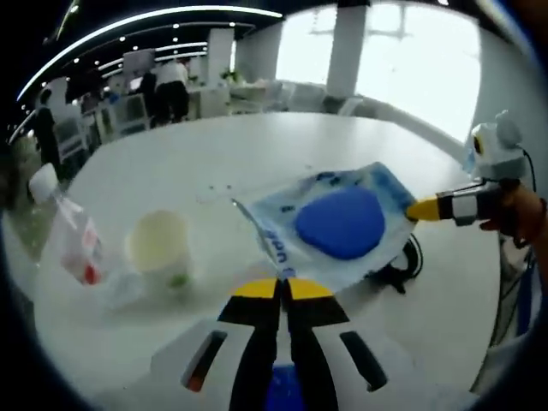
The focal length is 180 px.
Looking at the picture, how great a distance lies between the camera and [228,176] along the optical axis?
35.9cm

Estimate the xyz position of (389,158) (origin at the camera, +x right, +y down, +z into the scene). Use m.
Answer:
(0.397, -0.156, 0.575)

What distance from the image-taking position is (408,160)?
24.19 inches

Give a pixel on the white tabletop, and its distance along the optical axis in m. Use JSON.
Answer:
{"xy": [257, 150], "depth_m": 0.474}

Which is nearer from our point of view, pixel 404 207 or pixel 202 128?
pixel 404 207

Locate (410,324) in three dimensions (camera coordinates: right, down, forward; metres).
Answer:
(0.165, 0.157, 0.147)

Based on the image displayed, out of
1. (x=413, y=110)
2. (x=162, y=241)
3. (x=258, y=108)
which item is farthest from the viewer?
(x=258, y=108)

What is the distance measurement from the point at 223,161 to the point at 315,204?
298 mm

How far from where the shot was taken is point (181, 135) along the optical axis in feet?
1.787

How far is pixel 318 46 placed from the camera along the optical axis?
2373mm

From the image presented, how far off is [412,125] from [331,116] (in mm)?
1443

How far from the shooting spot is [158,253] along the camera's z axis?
125 millimetres

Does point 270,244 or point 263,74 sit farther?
point 263,74

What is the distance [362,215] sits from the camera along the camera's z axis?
182 mm

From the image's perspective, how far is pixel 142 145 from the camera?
480 millimetres

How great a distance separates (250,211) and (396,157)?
67.7 centimetres

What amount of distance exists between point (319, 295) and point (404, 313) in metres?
0.182

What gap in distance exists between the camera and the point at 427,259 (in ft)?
0.755
